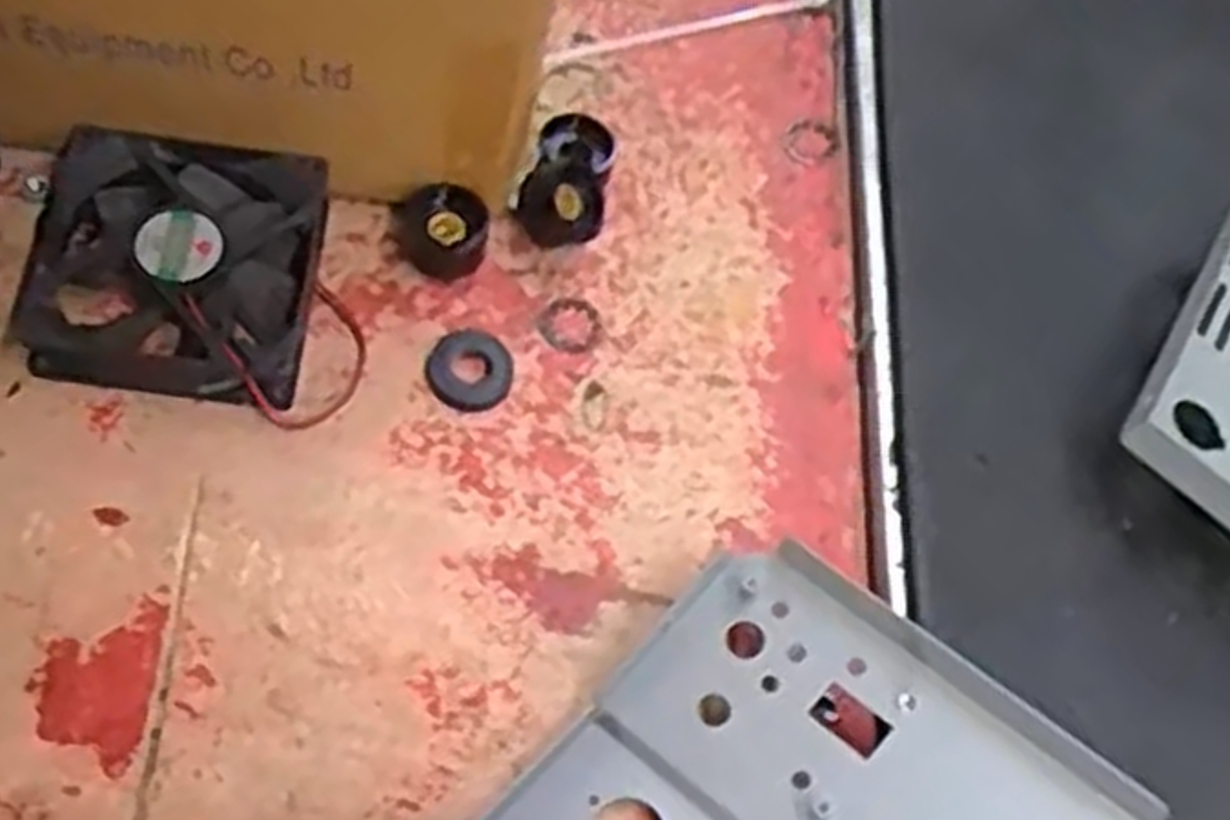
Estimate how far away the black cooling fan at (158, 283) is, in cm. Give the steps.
Edge pixels: (27, 255), (312, 295)
Physical size ≈ 10.1 cm
Apparent size = √((312 − 27)² + (295 − 255)²) = 288 px
Focal length ≈ 1370 px
Depth = focal length × physical size ÷ apparent size = 1370 × 10.1 ÷ 288 = 48.0 cm
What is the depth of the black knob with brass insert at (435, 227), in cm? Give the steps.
Edge pixels: (442, 182), (442, 283)
Physical size ≈ 3.7 cm
Apparent size = 283 − 182 = 101 px
Depth = focal length × physical size ÷ apparent size = 1370 × 3.7 ÷ 101 = 50.2 cm
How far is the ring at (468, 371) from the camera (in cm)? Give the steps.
Edge pixels: (423, 371), (514, 371)
Physical size ≈ 3.2 cm
Apparent size = 514 − 423 = 91 px
Depth = focal length × physical size ÷ apparent size = 1370 × 3.2 ÷ 91 = 48.2 cm
